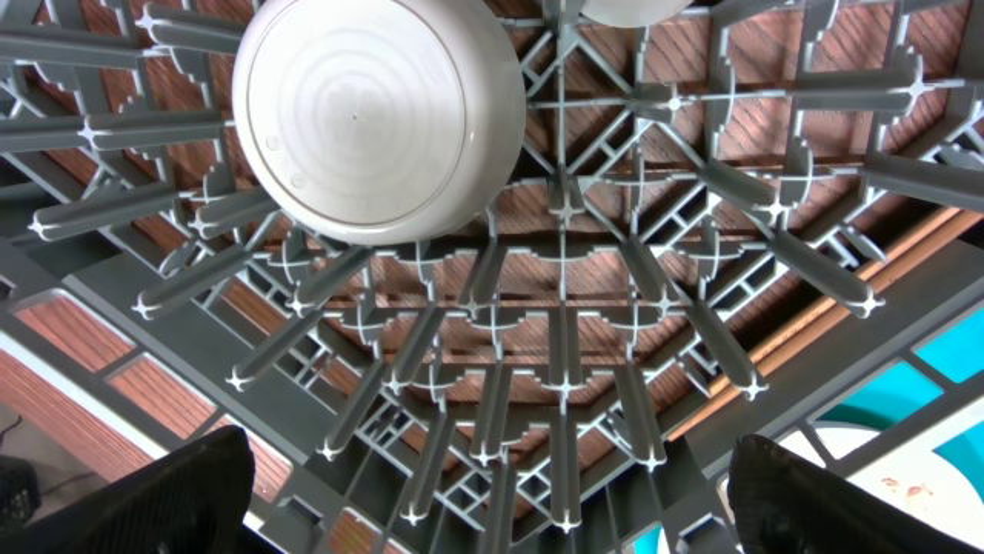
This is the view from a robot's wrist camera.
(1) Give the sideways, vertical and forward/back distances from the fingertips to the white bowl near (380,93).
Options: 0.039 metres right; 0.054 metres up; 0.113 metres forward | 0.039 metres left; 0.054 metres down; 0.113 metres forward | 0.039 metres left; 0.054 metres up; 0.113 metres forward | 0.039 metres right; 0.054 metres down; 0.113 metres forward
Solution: 0.039 metres left; 0.054 metres up; 0.113 metres forward
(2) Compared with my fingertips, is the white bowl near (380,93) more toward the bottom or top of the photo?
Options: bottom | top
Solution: top
